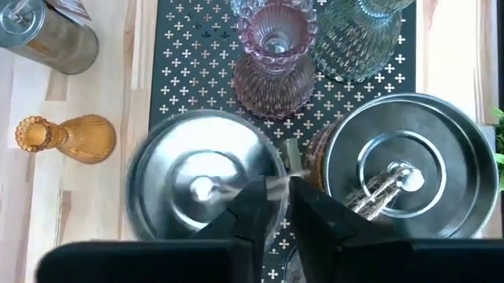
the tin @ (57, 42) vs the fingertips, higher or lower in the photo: higher
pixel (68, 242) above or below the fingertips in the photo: below
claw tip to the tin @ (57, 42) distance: 34.1 cm
